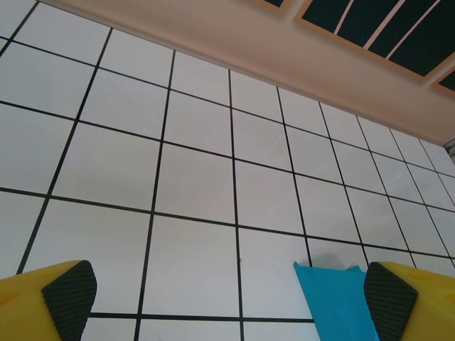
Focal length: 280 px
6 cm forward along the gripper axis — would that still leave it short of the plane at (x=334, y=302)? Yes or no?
yes

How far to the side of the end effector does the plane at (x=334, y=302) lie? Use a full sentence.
The left/right displacement of the plane at (x=334, y=302) relative to the tool tip is 12.2 cm to the right.

